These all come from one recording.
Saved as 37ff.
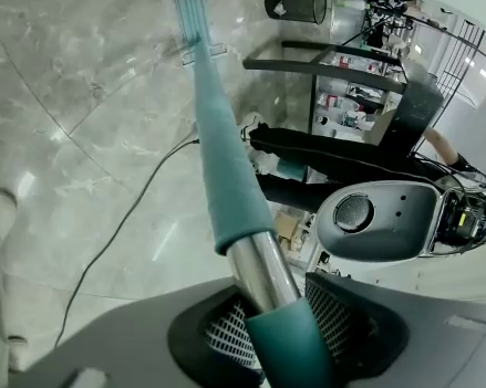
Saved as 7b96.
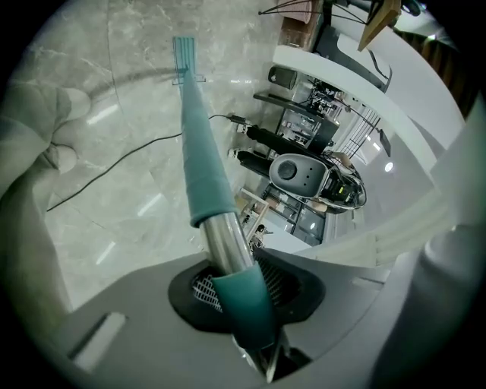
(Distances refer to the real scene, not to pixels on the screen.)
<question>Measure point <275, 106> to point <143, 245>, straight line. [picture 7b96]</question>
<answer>215 centimeters.</answer>
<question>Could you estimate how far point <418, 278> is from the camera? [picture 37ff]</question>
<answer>182 centimeters.</answer>
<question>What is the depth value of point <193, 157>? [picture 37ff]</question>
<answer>74 centimeters.</answer>
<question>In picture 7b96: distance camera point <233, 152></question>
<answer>130 centimeters.</answer>
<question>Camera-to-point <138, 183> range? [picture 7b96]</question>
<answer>49 centimeters.</answer>
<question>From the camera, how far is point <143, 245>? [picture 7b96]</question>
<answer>70 centimeters.</answer>
